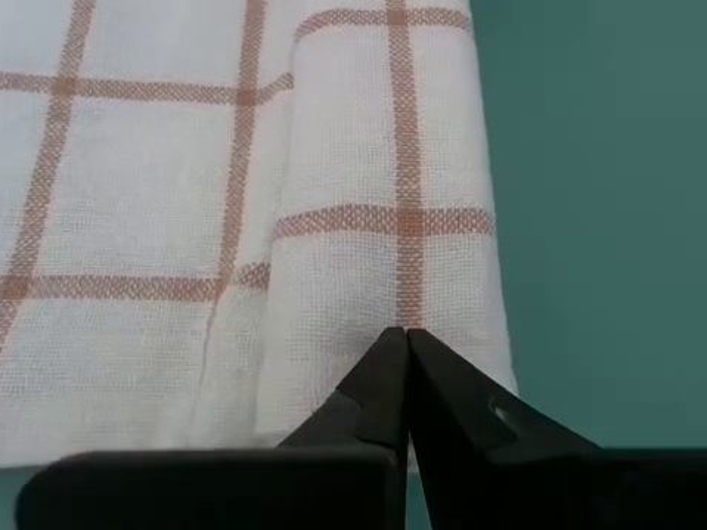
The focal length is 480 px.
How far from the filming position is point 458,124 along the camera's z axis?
13.3 cm

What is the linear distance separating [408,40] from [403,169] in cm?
4.2

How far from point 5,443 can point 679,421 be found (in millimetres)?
190

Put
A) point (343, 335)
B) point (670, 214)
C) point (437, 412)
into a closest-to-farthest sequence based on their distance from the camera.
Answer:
point (437, 412), point (343, 335), point (670, 214)

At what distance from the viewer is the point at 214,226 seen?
14.9 centimetres

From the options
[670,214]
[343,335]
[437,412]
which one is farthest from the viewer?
[670,214]

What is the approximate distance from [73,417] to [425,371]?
102 mm

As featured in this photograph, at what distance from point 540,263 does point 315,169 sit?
0.260ft

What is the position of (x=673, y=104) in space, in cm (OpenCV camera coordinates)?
(11.7, -5.9, 17.2)

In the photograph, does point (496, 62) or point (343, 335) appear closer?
point (343, 335)

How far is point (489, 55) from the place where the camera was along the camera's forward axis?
0.589 feet

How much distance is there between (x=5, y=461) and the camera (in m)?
0.122

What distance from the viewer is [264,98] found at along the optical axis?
162 millimetres

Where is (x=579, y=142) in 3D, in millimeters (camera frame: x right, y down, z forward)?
(79, -43, 166)

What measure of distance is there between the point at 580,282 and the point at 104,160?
159 mm

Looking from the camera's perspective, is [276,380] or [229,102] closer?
[276,380]

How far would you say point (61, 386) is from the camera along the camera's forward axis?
0.132 meters

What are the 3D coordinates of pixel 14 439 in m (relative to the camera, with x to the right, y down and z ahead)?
(-0.089, 0.046, 0.125)

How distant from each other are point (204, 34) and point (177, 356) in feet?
0.372

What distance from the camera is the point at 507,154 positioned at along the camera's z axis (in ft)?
0.543

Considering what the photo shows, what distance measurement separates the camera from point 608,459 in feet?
0.115

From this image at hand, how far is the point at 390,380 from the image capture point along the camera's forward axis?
79 mm
